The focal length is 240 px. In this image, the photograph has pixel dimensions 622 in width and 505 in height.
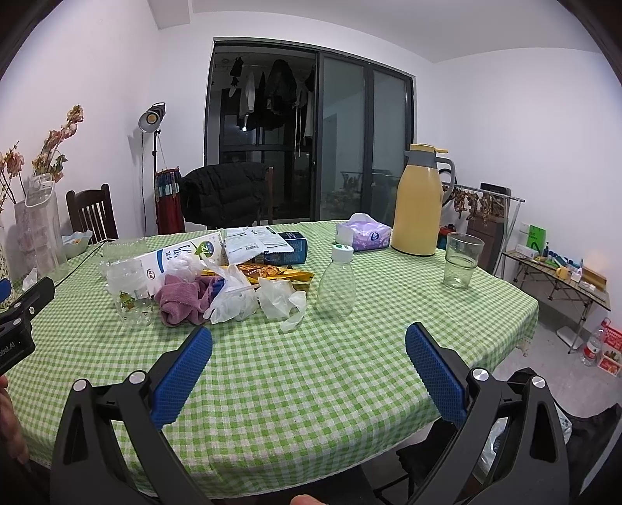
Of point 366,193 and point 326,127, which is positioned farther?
point 366,193

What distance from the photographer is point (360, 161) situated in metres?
2.401

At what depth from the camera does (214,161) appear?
3227mm

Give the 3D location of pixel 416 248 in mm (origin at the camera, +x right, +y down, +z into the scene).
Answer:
(295, -26, 616)

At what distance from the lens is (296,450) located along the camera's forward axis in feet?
0.503

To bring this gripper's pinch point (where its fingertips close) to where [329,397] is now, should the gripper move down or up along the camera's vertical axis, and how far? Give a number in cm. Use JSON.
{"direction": "down", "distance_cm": 10.3}

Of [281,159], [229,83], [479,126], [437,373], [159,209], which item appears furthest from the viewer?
[281,159]

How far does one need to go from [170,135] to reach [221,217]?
1110 mm

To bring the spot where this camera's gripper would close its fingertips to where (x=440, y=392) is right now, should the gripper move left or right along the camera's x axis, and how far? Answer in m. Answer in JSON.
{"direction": "right", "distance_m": 0.050}

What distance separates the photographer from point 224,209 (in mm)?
1161

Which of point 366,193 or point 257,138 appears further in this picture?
point 257,138

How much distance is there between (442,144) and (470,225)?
121.9 centimetres

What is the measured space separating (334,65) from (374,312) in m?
2.611

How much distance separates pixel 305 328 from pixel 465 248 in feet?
1.131

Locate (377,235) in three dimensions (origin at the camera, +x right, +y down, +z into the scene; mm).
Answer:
(184, -60, 633)

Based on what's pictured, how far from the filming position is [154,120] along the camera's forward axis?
50.25 inches

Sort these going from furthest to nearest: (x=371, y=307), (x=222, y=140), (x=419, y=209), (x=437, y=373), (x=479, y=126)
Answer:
(x=222, y=140) > (x=479, y=126) > (x=419, y=209) > (x=371, y=307) > (x=437, y=373)

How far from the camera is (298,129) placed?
312.4 centimetres

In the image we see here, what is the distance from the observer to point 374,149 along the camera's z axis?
2.404 meters

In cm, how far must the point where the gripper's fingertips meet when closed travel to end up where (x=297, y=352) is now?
16.7

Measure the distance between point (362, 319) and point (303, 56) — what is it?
9.111 feet

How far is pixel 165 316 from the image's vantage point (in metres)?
0.288

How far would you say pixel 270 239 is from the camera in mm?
491

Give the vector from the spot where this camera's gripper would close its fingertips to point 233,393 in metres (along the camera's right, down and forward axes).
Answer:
(-0.079, 0.102, 0.079)

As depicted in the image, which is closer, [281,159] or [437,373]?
[437,373]

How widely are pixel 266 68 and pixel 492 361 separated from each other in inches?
140.98

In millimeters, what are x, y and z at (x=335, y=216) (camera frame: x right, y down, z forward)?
(275, -451, 2543)
